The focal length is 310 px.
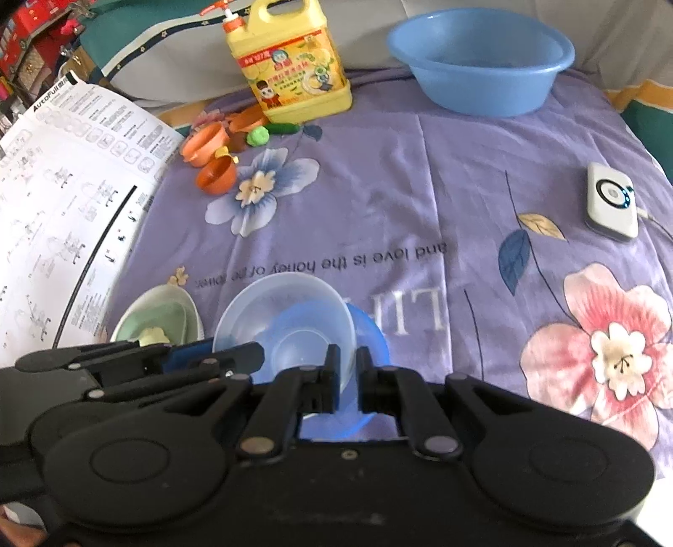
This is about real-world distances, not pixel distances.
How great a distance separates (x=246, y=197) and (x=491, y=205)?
307 mm

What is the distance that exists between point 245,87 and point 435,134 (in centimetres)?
38.9

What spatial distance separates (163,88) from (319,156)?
470mm

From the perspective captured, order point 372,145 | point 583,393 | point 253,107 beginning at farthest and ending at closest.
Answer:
point 253,107, point 372,145, point 583,393

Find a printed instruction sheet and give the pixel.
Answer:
(63, 189)

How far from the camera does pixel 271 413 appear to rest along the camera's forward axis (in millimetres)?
68

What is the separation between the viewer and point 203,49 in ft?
1.472

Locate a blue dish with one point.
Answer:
[370, 337]

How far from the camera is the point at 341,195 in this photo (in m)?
0.347

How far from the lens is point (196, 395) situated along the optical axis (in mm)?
76

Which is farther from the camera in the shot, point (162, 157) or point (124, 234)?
point (162, 157)

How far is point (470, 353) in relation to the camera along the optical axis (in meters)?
0.220

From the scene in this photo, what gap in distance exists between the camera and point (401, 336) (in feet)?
0.800

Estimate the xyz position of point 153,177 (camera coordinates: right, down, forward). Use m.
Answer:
(-0.422, -0.218, 0.560)

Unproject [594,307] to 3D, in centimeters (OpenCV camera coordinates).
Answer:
(20.4, 2.4, 19.9)

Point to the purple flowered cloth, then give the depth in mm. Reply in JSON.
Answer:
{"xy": [421, 202], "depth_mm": 308}

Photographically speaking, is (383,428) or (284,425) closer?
(284,425)

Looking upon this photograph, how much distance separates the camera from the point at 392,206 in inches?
12.45

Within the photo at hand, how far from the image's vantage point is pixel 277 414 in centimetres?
6.8

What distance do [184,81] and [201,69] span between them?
0.184 feet
